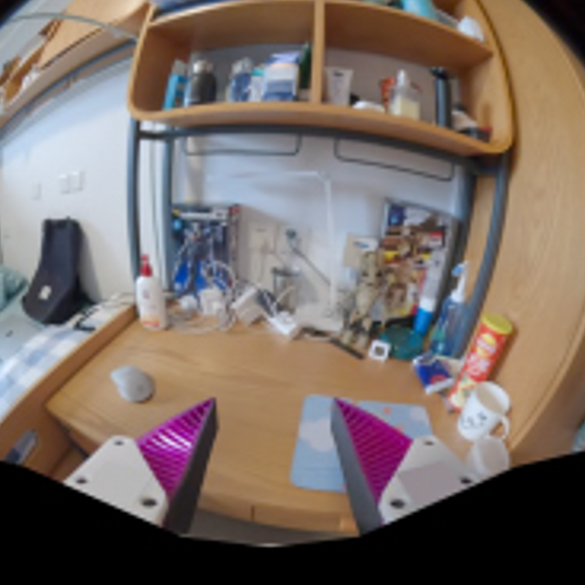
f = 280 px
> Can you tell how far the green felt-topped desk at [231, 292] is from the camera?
I'd need a view that shows the green felt-topped desk, and this one doesn't.
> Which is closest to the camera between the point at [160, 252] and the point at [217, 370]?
the point at [217, 370]
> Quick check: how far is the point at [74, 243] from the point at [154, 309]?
~63.0 cm
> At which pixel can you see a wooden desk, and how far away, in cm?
[233, 386], 53.0 cm
